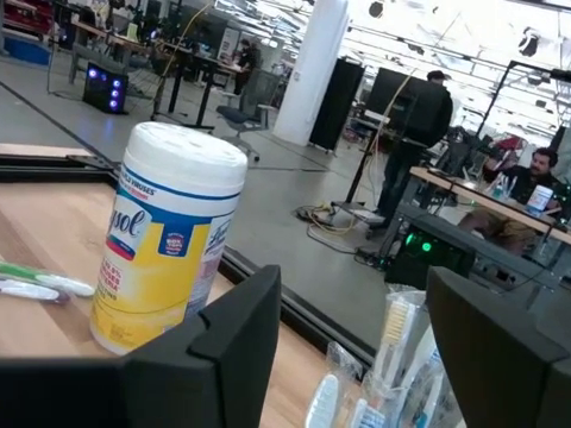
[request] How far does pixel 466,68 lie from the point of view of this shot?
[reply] 490.7 cm
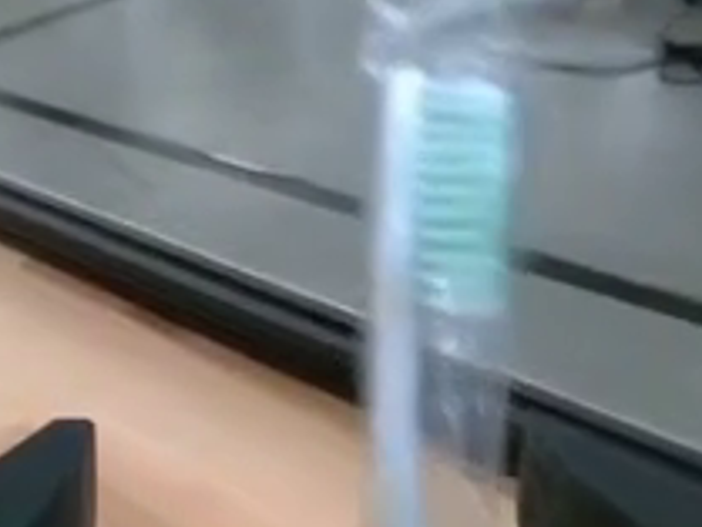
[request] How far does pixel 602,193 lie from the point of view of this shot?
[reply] 240.8 cm
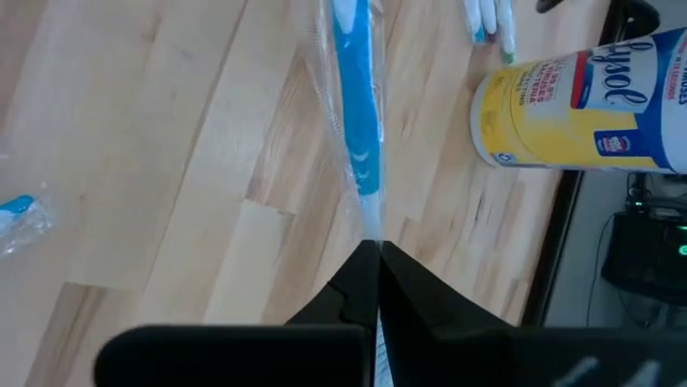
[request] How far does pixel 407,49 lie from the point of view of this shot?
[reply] 32.1 cm
